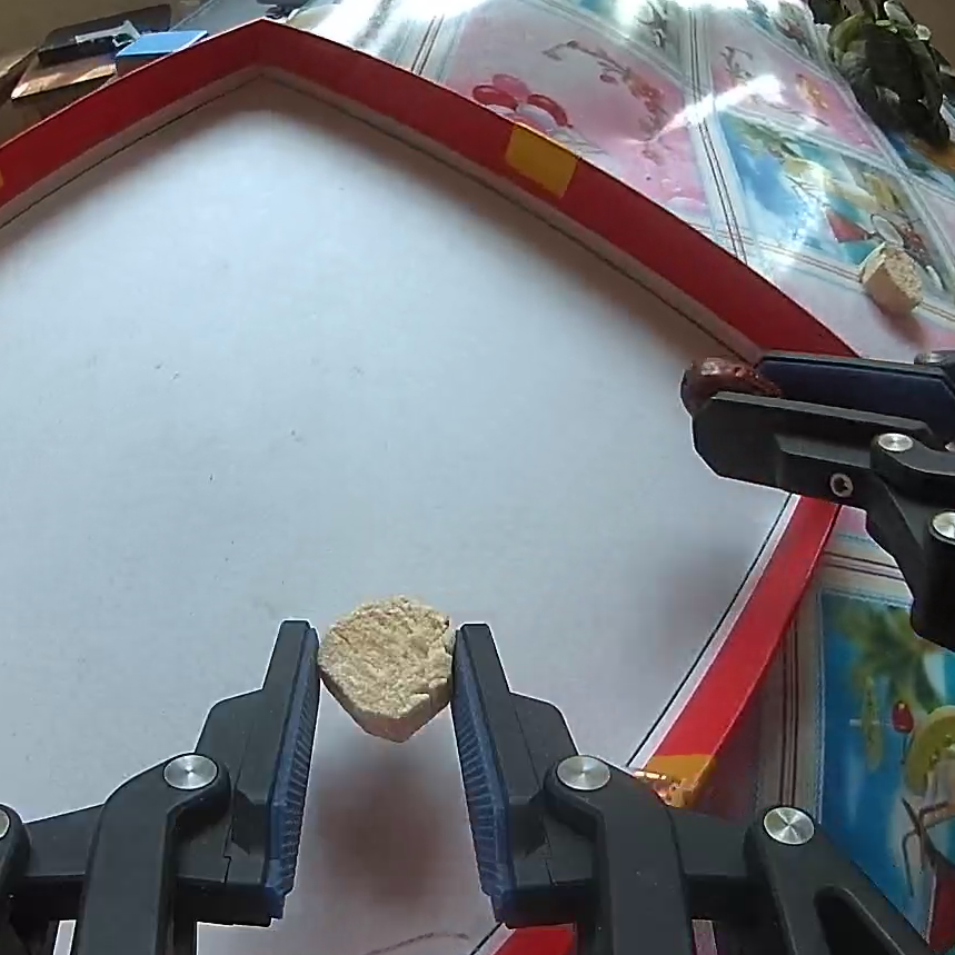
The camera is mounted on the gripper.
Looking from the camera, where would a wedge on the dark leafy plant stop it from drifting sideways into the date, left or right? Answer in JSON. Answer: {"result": "left"}
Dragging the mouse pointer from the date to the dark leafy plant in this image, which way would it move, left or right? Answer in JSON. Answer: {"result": "right"}
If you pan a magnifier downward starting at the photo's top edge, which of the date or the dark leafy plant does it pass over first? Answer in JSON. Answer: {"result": "the dark leafy plant"}
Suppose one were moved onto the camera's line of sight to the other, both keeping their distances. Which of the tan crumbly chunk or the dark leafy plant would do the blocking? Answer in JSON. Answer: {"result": "the tan crumbly chunk"}
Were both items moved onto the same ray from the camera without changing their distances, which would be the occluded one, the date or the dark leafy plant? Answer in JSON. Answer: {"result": "the dark leafy plant"}
